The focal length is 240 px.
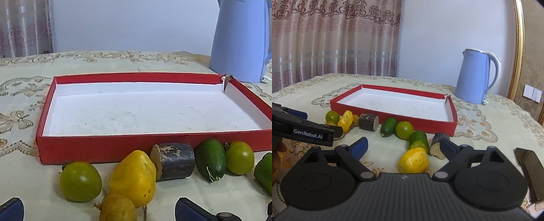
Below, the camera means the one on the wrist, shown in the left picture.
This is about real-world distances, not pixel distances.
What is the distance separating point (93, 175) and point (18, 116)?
194 mm

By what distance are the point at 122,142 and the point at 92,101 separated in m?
0.154

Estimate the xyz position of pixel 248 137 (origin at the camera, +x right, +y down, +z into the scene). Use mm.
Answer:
(132, 27, 254)

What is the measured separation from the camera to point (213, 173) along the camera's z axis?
0.214 metres

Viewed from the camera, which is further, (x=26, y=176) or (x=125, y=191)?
(x=26, y=176)

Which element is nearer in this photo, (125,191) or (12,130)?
(125,191)

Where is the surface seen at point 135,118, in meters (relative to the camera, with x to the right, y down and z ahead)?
(0.000, 0.010, 0.323)

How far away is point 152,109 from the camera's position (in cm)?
34.8

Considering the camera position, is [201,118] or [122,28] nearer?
[201,118]

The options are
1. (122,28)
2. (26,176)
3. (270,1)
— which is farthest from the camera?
(122,28)

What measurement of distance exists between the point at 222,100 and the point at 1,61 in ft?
1.938

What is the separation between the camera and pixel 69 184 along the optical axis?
176 millimetres

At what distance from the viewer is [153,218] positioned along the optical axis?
0.175 meters

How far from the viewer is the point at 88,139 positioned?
8.50 inches

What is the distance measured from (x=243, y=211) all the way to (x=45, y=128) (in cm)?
22.9

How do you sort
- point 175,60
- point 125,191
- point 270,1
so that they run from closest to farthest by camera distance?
point 125,191, point 270,1, point 175,60

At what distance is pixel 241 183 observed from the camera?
0.728 ft

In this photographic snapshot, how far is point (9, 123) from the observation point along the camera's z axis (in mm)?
294

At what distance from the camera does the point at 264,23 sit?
506 millimetres

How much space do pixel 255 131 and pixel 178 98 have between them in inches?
6.39

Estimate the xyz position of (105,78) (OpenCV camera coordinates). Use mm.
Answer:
(-49, -54, 390)

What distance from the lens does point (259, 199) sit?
0.202m

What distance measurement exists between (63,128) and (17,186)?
107 millimetres
